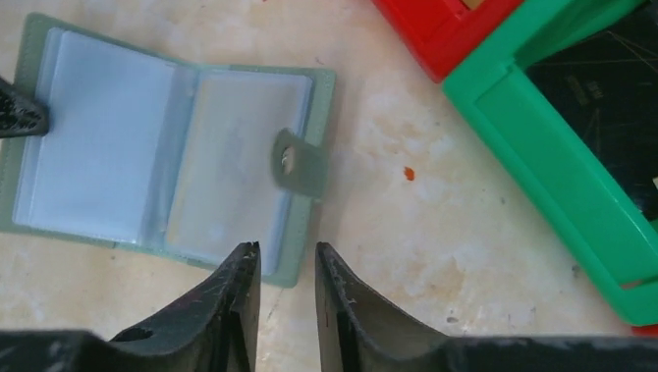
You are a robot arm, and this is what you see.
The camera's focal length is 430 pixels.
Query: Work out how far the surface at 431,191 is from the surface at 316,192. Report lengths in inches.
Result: Estimated: 2.2 in.
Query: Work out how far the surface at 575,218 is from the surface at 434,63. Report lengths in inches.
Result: Estimated: 3.2 in.
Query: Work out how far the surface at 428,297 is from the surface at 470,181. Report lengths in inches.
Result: Estimated: 2.3 in.
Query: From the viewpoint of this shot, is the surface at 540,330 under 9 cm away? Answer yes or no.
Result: No.
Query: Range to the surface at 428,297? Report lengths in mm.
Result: Its depth is about 204 mm.
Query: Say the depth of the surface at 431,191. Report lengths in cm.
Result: It's roughly 21.0 cm from the lens.
